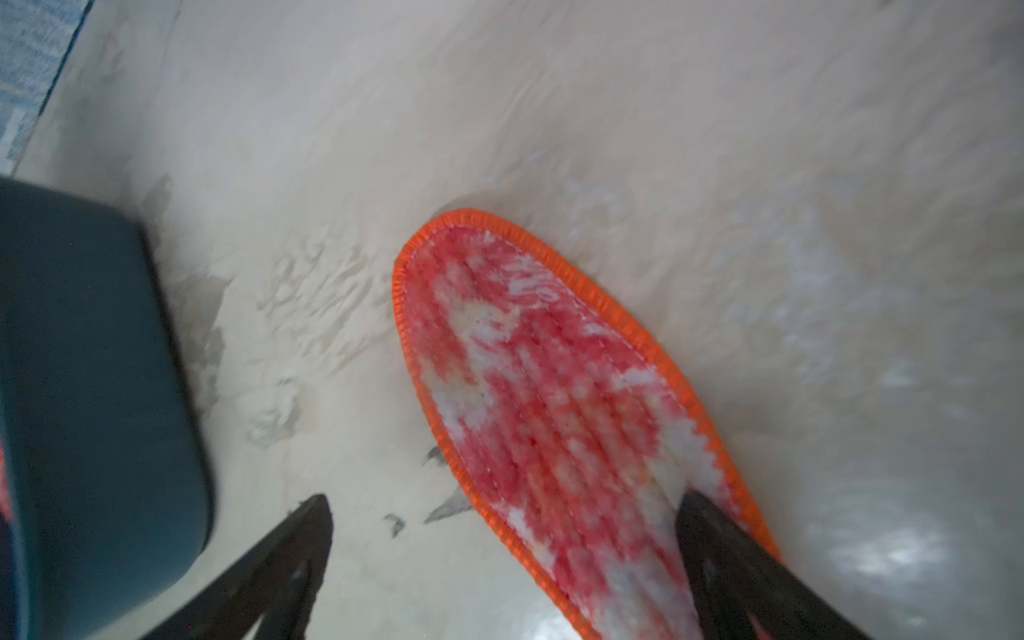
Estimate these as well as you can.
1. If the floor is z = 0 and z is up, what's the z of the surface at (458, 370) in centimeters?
0.0
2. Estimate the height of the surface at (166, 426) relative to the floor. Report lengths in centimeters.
1.9
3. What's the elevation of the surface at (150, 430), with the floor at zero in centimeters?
2.6
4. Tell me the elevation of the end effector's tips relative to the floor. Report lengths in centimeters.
2.6
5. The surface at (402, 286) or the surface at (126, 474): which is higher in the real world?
surface at (126, 474)
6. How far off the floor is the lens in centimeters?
11.4
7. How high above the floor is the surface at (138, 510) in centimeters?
3.4
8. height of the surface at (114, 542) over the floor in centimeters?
4.3
